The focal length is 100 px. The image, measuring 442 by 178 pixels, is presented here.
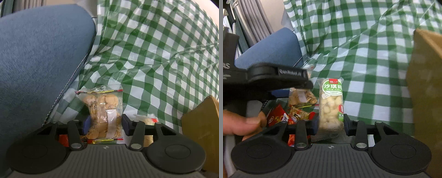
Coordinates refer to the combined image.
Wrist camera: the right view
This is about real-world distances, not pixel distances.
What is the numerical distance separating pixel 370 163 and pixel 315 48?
1.372 feet

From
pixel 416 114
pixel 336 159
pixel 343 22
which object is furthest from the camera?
pixel 343 22

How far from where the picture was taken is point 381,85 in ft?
0.723

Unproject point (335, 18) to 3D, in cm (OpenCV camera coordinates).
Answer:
(1.6, -29.5, 33.5)

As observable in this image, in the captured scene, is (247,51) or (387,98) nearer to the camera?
(387,98)

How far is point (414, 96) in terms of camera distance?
15.4 centimetres

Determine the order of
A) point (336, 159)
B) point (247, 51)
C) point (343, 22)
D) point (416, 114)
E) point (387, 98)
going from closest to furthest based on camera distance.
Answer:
point (336, 159) < point (416, 114) < point (387, 98) < point (247, 51) < point (343, 22)

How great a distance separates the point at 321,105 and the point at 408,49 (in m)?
0.306

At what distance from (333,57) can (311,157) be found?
0.969 feet

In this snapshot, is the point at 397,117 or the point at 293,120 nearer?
the point at 397,117

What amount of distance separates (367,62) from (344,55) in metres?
0.072

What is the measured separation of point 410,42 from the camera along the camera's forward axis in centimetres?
22.9

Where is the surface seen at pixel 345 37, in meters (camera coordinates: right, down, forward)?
(0.054, -0.216, 0.367)

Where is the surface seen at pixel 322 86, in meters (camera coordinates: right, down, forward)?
(-0.013, -0.008, 0.156)

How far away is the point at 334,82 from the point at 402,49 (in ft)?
0.831

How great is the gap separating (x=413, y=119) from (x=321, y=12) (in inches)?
17.79

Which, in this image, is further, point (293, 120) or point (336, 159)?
point (293, 120)

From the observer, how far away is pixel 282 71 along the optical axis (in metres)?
0.111

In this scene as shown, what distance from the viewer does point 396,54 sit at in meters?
0.242

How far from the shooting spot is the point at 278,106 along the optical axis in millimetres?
246

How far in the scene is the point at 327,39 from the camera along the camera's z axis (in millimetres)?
389

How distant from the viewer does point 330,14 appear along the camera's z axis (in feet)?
1.066

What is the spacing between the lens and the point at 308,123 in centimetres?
9.3
